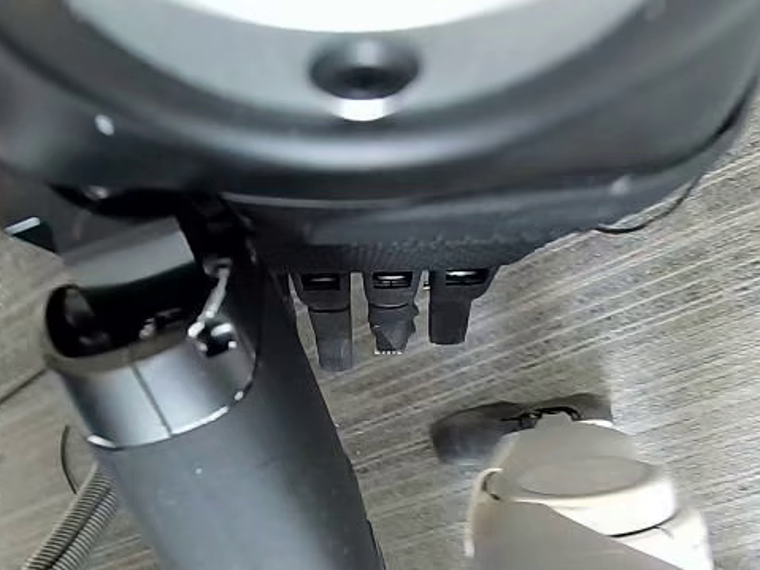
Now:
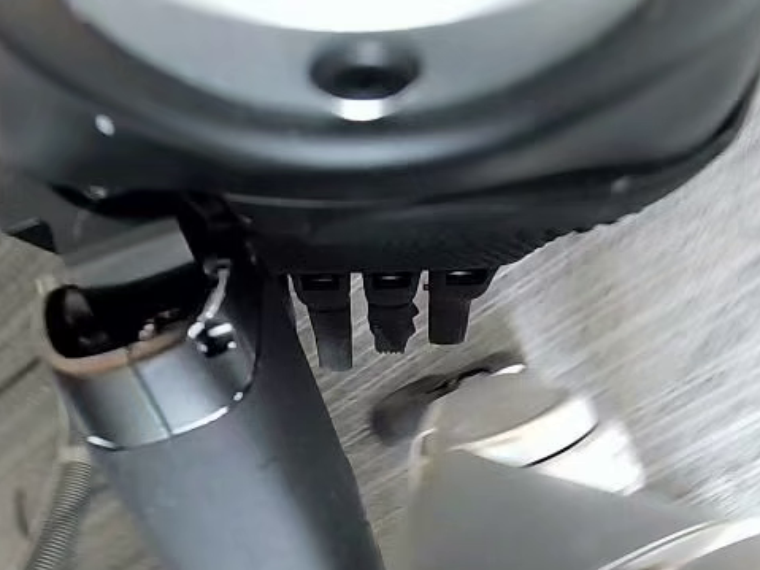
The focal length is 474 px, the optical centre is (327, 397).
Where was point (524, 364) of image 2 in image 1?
[611, 414]
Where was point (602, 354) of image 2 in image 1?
[697, 420]
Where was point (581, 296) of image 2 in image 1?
[690, 356]
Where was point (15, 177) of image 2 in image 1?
on the gripper
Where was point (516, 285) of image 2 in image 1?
[624, 330]
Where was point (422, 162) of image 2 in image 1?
on the gripper
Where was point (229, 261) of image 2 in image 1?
on the gripper
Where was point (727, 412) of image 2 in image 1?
out of view
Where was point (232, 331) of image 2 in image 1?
on the gripper
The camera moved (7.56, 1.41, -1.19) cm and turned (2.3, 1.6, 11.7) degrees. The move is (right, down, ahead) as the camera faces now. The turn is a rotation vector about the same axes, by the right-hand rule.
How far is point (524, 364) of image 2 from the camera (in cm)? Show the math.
Same point in image 1: (611, 414)
Lens distortion: small
Without the rotation = (611, 414) rotated by (-2.3, -1.6, -11.7) degrees = (593, 377)
Shift in x = 593 - 524 = 69 px
Pixels from centre = 593 - 327 = 266 px
Depth = (focal length * move right - pixels from centre * move ahead) / shift = (474 * 7.56 - 266 * (-1.19)) / 69 = (3583.44 - (-316.54)) / 69 = 3899.98 / 69 = 56.5 cm
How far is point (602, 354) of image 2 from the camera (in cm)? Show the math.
Same point in image 1: (697, 420)
Lens distortion: small
Without the rotation = (697, 420) rotated by (-2.3, -1.6, -11.7) degrees = (675, 366)
Shift in x = 675 - 602 = 73 px
Pixels from centre = 675 - 327 = 348 px
Depth = (focal length * move right - pixels from centre * move ahead) / shift = (474 * 7.56 - 348 * (-1.19)) / 73 = (3583.44 - (-414.12)) / 73 = 3997.56 / 73 = 54.8 cm
